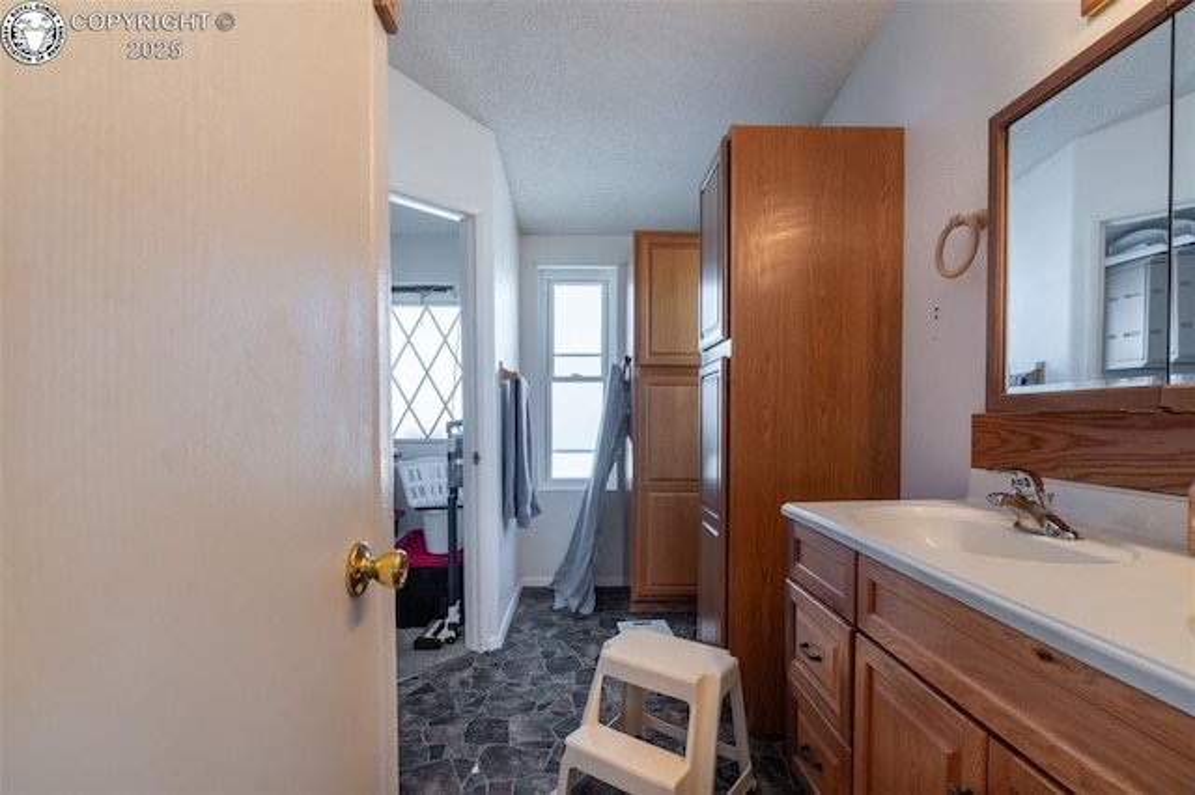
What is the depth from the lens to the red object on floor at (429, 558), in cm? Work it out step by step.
Opposite edges: (396, 547), (459, 548)
Actual size parallel to the image plane ≈ 35.1 cm
Size in the image = √((459 − 396)² + (548 − 547)²) = 63 px
Focal length ≈ 500 px
Distance from the camera = focal length × actual size / size in the image = 500 × 35.1 / 63 = 278.6 cm
